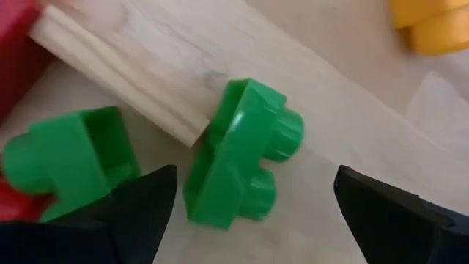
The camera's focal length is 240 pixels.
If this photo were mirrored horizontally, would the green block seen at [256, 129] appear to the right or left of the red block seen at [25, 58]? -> Left.
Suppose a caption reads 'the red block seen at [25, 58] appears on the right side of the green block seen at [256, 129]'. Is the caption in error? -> Yes.
